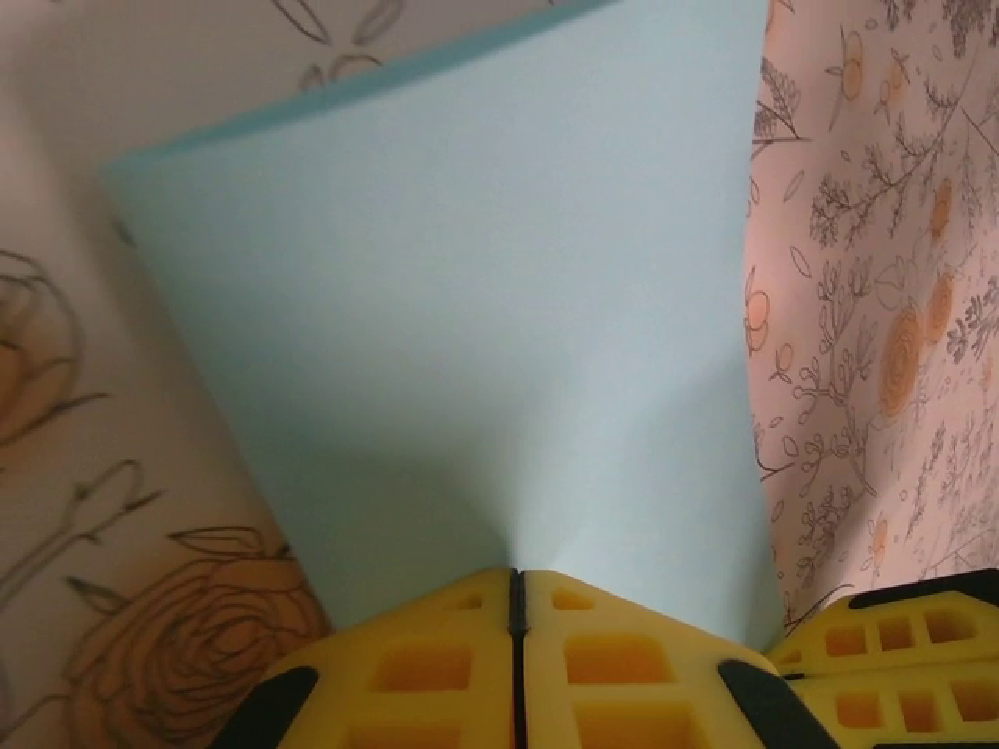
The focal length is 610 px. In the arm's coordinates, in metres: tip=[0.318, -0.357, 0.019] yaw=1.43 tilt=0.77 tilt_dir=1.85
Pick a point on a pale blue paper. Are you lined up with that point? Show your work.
Pale blue paper: pixel (448, 273)
Spot straight below the gripper: (506, 592)
Error right in the picture: about -0.011 m
Error up in the picture: about 0.050 m
Picture right, in the arm's axes = (cos(yaw), sin(yaw)) = (cos(1.43), sin(1.43)) = (0.140, 0.990)
Picture up, in the arm's axes = (-sin(yaw), cos(yaw)) = (-0.990, 0.140)
Move = error right * picture right + error up * picture up = -0.011 * (0.140, 0.990) + 0.050 * (-0.990, 0.140) = (-0.051, -0.004) m
New position = tip + move = (0.318, -0.357) + (-0.051, -0.004) = (0.267, -0.361) m
Distance to move = sqrt((-0.051)^2 + (-0.004)^2) = 0.051 m
Lined up (within 0.02 m)? 0.051 >= 0.02, so no
